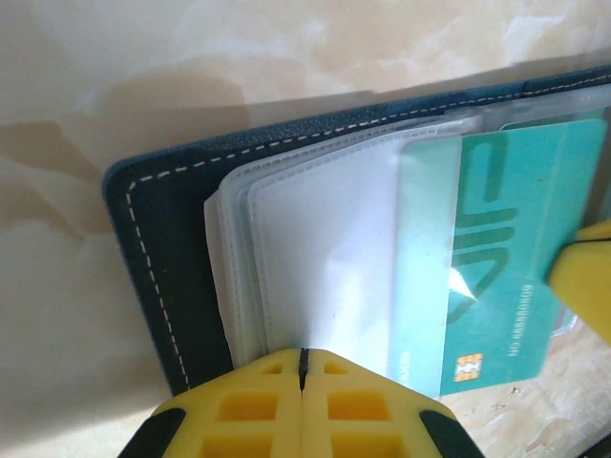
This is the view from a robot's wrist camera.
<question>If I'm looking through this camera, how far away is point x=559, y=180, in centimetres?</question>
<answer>Estimated at 9.7 centimetres.</answer>
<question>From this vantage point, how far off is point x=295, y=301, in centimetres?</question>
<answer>Roughly 8.4 centimetres from the viewpoint.</answer>
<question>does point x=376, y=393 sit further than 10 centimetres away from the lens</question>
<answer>no</answer>
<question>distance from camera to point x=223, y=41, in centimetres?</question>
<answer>Close to 6.4 centimetres.</answer>
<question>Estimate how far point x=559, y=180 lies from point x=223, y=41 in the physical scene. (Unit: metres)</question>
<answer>Roughly 0.089 metres in a straight line.</answer>
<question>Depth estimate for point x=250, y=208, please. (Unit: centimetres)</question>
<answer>Point x=250, y=208 sits about 7.0 centimetres away.</answer>
